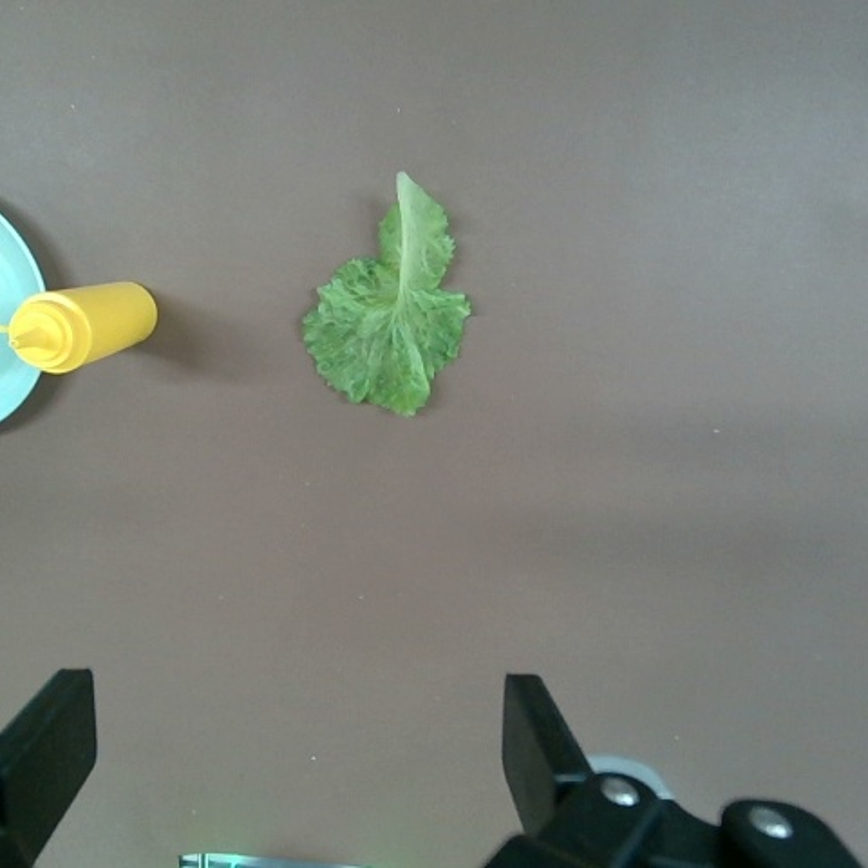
Lining up with the green lettuce leaf at [380, 333] — what's the left/right and up/down move for the gripper in centimetres? 3.6 cm to the right and 9.5 cm up, then it's aligned.
After a 20 cm push forward along its pointing axis, is the end effector still shy of the green lettuce leaf at [380, 333]? Yes
